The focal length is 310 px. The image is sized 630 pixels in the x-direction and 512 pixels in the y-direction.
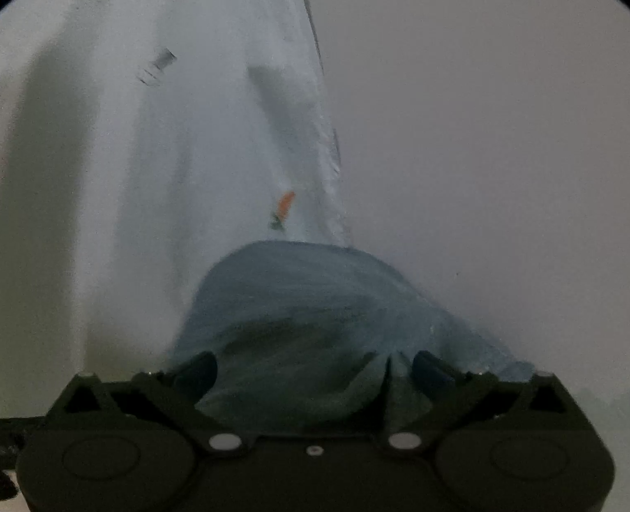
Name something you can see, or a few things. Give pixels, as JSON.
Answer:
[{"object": "denim garment", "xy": [303, 314]}]

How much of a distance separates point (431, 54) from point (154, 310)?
1.275 ft

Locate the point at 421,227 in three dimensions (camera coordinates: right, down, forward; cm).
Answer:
(9.3, -2.6, 25.7)

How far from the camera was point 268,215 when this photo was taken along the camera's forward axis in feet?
1.199

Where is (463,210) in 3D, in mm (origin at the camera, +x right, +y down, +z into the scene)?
(108, -35, 204)

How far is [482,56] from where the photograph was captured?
0.462 ft

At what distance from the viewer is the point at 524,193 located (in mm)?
151

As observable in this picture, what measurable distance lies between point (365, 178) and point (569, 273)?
0.229 metres

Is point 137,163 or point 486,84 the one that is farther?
point 137,163

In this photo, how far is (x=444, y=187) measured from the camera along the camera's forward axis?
21.8 centimetres

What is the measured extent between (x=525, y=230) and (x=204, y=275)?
0.330m

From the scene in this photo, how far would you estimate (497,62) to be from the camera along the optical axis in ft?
0.435

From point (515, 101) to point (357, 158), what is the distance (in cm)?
19.9

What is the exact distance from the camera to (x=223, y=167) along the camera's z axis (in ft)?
1.062

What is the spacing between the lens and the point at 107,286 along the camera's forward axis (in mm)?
302

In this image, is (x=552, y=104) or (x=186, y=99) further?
(x=186, y=99)

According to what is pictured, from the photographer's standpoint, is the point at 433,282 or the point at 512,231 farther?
the point at 433,282

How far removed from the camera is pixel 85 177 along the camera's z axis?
25.8 centimetres
